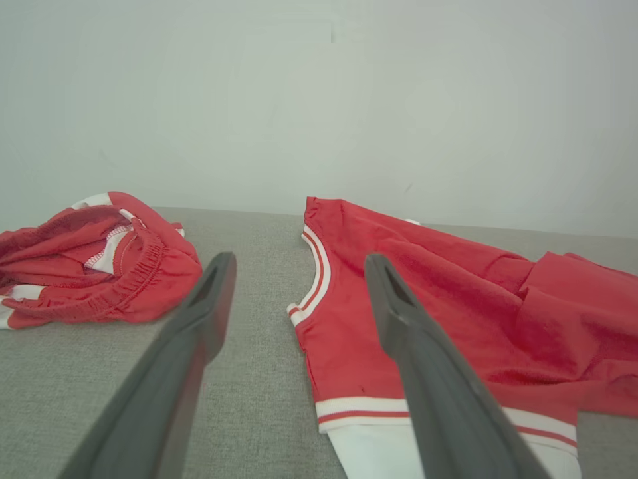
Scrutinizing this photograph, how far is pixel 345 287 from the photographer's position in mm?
303

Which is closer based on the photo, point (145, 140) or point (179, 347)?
point (179, 347)

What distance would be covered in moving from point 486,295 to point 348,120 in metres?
0.419

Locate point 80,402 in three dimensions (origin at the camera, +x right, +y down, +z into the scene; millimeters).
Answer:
(-152, 105, 194)

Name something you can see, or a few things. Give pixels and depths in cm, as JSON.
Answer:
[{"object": "garment", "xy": [460, 313], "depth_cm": 28.1}]

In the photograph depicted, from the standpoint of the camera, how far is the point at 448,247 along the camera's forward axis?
1.130 ft

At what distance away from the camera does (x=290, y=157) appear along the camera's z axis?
615 millimetres

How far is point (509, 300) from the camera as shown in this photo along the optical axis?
27.2 cm

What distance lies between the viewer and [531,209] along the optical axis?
2.358 ft

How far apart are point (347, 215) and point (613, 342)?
23.3 cm

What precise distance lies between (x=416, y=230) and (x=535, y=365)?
155 mm

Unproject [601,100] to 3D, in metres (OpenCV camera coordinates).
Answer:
(0.527, -0.259, 0.626)

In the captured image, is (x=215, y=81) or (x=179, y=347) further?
(x=215, y=81)

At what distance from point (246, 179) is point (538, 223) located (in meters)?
0.627

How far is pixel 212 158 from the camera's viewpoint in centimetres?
60.1

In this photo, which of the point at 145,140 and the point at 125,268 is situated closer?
the point at 125,268

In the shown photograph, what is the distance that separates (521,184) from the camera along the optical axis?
690 mm

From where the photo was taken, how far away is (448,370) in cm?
7.1
